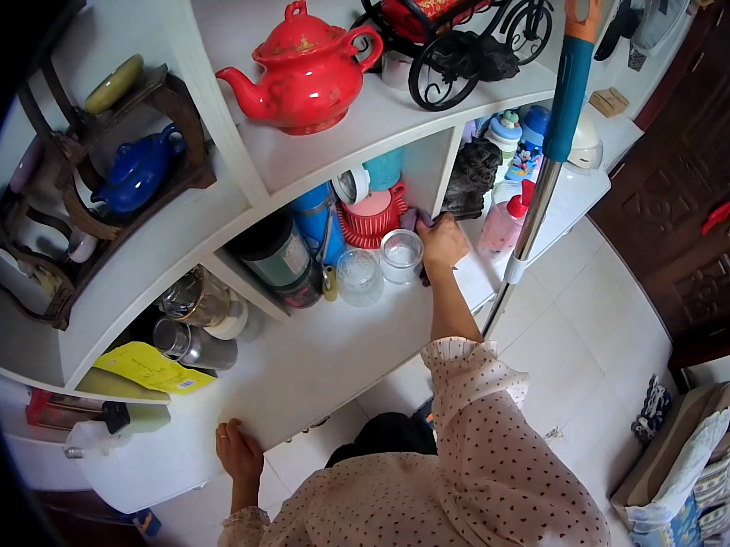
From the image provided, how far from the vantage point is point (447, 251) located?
17.91 inches

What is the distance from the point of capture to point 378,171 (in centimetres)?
42.7

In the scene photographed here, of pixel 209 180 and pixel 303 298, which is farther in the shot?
pixel 303 298

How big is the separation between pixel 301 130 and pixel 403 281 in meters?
0.317

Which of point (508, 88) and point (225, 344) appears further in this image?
point (225, 344)

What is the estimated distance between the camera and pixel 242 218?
0.783 feet

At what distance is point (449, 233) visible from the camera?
455 millimetres

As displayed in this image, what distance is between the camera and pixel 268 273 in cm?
35.1

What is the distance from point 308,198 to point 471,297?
0.334m

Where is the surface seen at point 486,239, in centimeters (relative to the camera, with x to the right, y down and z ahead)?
(20.8, -5.9, 44.9)

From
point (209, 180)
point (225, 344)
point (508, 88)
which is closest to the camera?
point (209, 180)

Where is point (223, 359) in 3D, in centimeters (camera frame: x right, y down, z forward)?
(-25.2, 14.5, 42.9)

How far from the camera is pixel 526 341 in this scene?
1286 mm

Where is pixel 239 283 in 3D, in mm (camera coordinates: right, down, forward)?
(-149, 11, 309)

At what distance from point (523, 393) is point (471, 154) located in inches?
14.93

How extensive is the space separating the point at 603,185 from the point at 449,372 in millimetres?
744

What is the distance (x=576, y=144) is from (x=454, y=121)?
0.574m

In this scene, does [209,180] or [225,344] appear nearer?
[209,180]

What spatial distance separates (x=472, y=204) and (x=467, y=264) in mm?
119

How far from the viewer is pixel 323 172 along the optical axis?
25.2 centimetres

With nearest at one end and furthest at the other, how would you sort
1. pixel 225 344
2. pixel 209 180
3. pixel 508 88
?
pixel 209 180 → pixel 508 88 → pixel 225 344

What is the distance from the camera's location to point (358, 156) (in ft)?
0.849

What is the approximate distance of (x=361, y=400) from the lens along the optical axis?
124.2 cm
